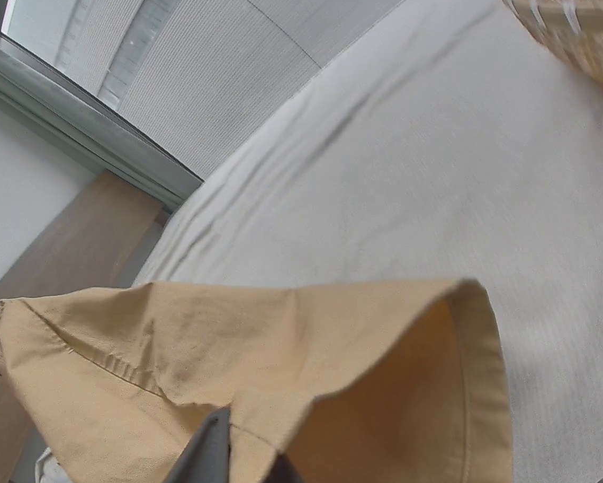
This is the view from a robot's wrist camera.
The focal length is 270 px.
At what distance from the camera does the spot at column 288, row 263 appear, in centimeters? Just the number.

30.2

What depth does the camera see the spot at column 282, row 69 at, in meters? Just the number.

1.101

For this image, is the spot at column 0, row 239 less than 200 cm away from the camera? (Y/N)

Y

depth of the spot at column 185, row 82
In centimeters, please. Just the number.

112.0

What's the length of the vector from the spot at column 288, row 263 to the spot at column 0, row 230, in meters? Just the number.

1.261

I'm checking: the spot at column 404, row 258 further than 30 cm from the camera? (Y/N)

N

